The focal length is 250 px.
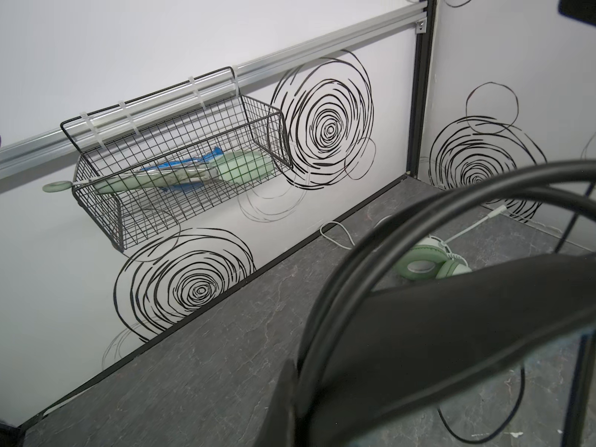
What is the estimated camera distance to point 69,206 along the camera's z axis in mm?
436

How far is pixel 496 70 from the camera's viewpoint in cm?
55.8

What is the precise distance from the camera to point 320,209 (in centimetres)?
73.9

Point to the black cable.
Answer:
[396, 239]

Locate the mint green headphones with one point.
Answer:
(430, 263)

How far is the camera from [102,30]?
36.1 centimetres

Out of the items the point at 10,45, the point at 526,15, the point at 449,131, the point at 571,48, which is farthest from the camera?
the point at 449,131

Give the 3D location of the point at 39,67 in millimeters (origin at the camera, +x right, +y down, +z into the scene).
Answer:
(-345, -195, 348)

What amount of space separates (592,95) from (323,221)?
0.605m

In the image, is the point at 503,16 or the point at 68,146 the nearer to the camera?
the point at 68,146

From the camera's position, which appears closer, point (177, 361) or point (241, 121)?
point (241, 121)

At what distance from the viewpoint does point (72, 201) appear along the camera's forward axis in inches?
17.14

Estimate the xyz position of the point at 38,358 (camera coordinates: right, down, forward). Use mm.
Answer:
(-519, 254, 512)

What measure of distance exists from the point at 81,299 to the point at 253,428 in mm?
411

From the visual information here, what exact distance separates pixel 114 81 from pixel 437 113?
769 mm

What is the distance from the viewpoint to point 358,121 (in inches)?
26.65

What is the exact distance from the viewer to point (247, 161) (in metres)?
0.370

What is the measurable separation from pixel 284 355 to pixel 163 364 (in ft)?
0.868

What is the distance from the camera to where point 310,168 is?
66.5 cm
